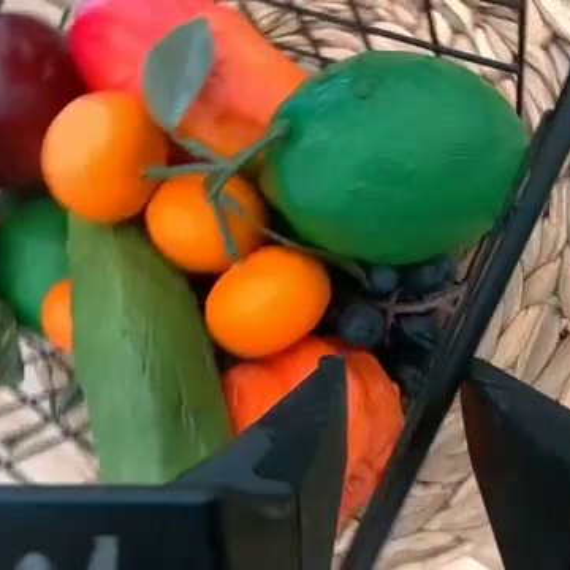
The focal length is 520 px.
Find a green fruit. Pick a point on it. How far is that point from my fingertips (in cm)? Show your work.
Where the fingertips would meet: pixel (413, 374), depth ~ 10.9 cm
Green fruit: pixel (391, 167), depth ~ 15.0 cm
Forward = object depth - fingertip depth = 15.0 - 10.9 = 4.1 cm
Right of the fingertips ~ -0.2 cm
Down from the fingertips ~ -5.3 cm
Distance = sqrt(forward**2 + right**2 + down**2) = sqrt(4.1**2 + (-0.2)**2 + (-5.3)**2) = 6.7 cm
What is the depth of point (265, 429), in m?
0.072
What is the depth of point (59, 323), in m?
0.205
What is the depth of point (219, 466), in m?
0.062
